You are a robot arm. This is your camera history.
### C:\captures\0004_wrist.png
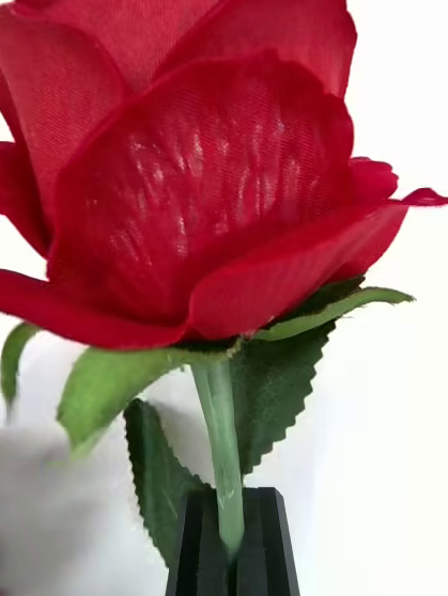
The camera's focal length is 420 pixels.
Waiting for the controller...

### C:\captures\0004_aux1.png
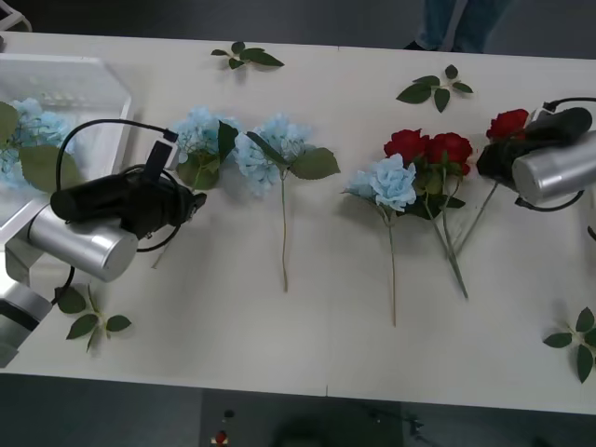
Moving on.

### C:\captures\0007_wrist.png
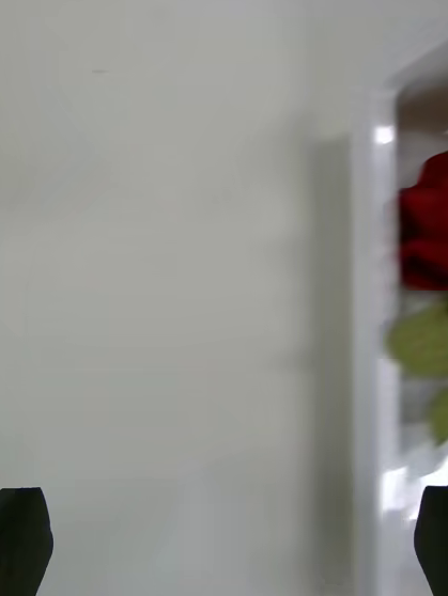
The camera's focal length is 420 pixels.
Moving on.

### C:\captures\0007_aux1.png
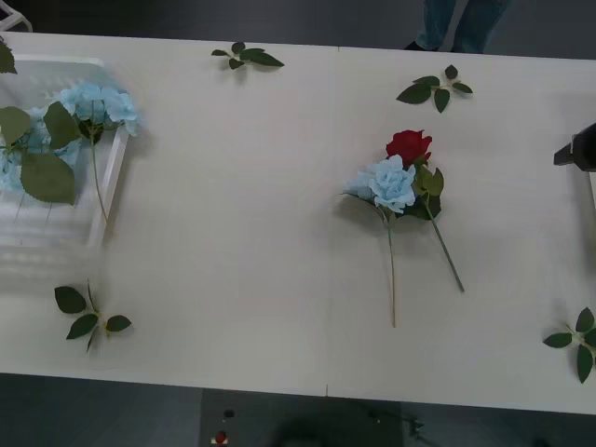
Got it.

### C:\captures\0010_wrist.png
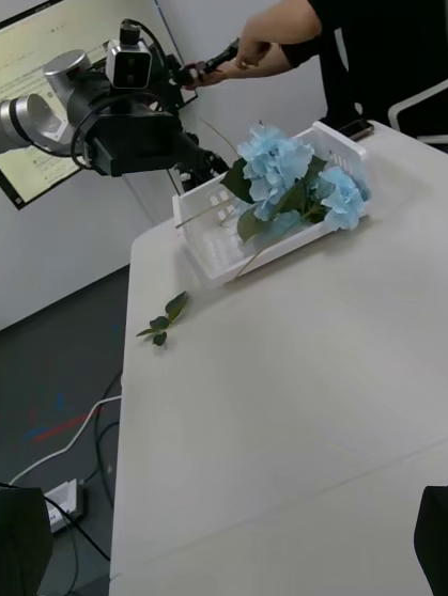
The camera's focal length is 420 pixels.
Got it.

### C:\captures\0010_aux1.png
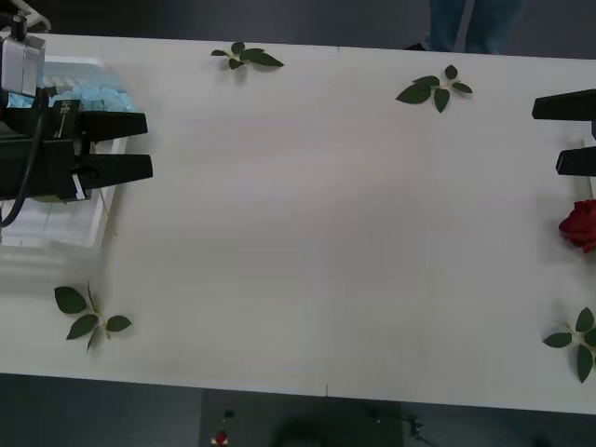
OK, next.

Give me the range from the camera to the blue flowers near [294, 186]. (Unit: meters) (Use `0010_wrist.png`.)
0.793 metres
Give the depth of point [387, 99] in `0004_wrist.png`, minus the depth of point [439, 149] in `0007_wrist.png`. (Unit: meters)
-0.095 metres
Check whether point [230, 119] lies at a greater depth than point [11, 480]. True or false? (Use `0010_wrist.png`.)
true
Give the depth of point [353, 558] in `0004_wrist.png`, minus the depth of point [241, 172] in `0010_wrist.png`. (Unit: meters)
-0.682 metres
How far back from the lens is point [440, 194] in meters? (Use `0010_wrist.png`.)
0.733 metres
